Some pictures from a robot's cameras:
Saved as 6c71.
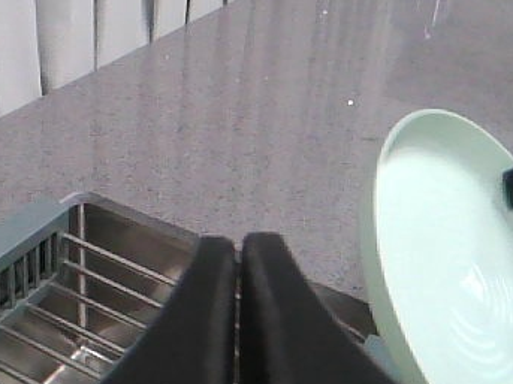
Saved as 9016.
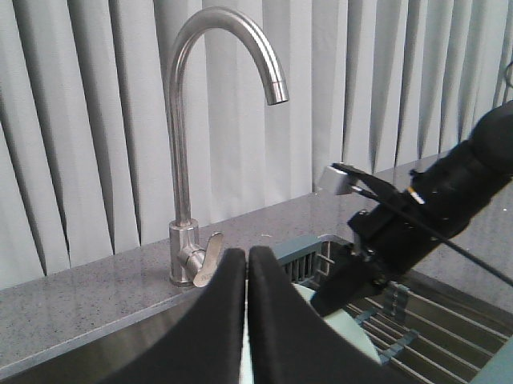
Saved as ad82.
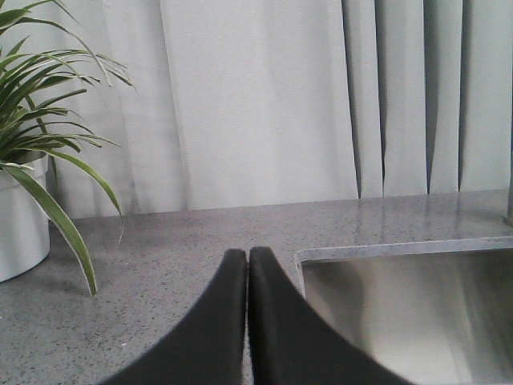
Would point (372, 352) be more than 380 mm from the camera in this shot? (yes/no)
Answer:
yes
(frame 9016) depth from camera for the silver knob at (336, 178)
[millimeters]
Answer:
384
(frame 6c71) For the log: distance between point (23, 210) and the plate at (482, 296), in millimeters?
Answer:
425
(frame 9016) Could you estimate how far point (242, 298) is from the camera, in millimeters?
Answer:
88
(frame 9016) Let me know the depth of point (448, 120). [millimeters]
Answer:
1218
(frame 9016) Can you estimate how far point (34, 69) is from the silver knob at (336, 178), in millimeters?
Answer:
444
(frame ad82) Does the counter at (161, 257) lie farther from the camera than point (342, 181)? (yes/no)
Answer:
no
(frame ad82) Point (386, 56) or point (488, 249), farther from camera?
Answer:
point (386, 56)
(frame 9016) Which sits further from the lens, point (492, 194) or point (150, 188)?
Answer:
point (150, 188)
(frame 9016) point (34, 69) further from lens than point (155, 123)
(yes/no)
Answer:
no
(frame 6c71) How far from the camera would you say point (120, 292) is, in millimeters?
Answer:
691
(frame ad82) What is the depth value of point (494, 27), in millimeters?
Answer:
578
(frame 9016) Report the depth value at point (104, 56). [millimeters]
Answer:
586
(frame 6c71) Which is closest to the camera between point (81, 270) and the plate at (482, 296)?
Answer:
plate at (482, 296)
